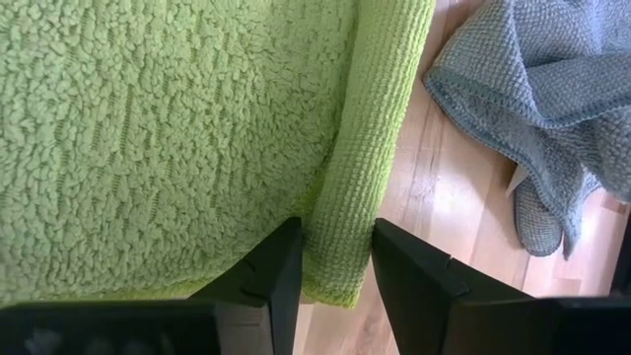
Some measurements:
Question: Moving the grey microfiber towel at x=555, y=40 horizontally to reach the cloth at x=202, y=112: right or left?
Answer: Left.

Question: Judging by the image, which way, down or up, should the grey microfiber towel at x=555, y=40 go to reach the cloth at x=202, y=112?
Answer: Down.

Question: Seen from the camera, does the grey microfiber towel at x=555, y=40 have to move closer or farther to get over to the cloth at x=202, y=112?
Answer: Closer.

